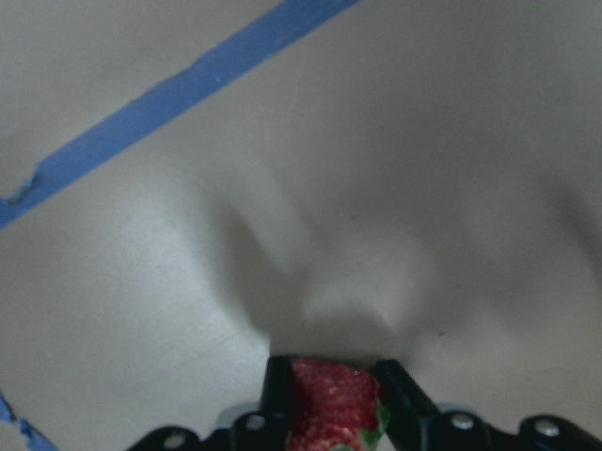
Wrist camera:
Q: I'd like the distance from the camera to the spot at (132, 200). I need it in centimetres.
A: 13.4cm.
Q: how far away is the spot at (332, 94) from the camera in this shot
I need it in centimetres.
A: 12.4cm.
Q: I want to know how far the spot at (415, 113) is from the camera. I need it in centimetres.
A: 12.5cm.
